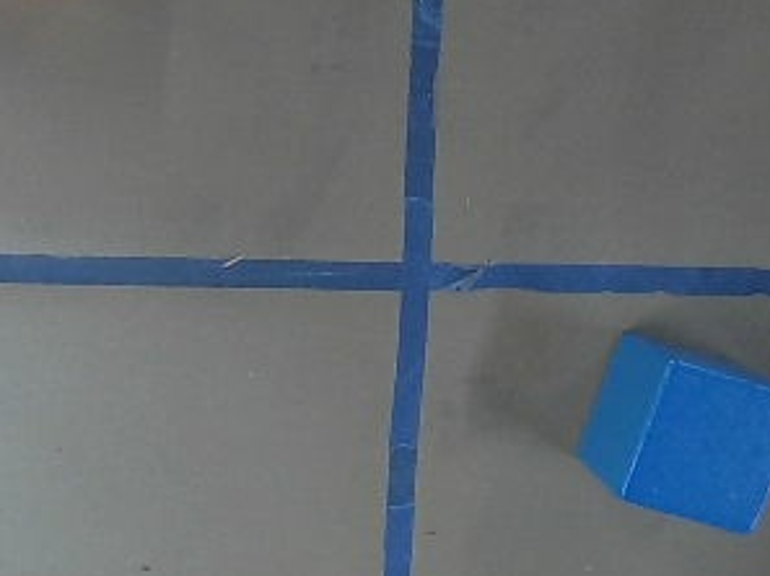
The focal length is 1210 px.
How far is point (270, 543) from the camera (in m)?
0.444
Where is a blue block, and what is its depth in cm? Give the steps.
Location: (693, 434)
Endpoints: (662, 510), (717, 362)
Size in the image = √((717 - 662)² + (510 - 362)²) = 158 px
True size ≈ 5.0 cm
Distance from the camera = focal length · true size / size in the image = 1210 · 5.0 / 158 = 38.3 cm
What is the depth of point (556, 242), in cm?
41.7
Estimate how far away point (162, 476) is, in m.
0.435
